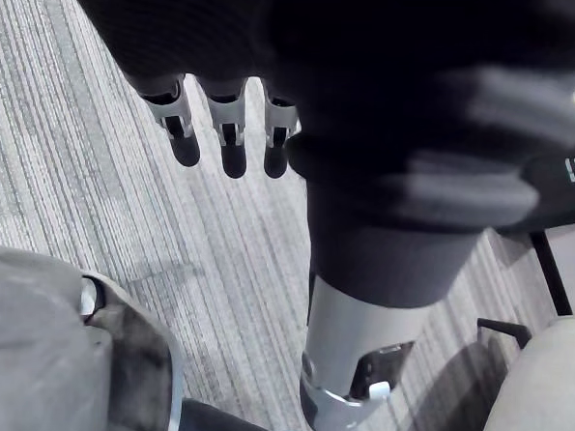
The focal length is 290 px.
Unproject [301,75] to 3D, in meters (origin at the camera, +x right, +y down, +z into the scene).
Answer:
(0.002, -0.026, 0.054)

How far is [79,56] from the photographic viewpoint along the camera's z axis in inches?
15.38

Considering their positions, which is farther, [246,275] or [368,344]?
[246,275]

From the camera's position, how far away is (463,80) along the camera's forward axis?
45 mm

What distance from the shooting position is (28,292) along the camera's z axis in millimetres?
143

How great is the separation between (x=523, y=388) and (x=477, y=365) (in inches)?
13.45

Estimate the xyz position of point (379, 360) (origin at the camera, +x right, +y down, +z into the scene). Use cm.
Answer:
(2.4, 3.9, 7.8)

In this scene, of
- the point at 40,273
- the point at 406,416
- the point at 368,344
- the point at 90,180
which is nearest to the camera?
the point at 368,344

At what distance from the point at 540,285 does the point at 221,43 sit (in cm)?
142.1

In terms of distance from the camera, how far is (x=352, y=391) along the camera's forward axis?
0.084 m

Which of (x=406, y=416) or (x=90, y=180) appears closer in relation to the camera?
(x=90, y=180)

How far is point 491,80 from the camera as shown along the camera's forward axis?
1.70 inches

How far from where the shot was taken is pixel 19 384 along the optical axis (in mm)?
131

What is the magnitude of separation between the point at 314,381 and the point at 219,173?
0.414 metres

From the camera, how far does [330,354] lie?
0.081 m

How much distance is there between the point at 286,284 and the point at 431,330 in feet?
1.367

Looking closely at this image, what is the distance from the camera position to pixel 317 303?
0.078 m

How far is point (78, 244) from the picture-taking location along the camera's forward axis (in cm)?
34.4

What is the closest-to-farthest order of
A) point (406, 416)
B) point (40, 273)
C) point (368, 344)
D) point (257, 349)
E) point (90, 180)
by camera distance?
point (368, 344) < point (40, 273) < point (90, 180) < point (257, 349) < point (406, 416)

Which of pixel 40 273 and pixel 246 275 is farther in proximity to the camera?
pixel 246 275

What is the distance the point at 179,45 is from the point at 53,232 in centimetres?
36.9

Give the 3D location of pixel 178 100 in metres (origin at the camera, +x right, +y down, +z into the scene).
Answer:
(-0.042, -0.044, 0.112)

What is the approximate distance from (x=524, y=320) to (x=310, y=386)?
118.0cm
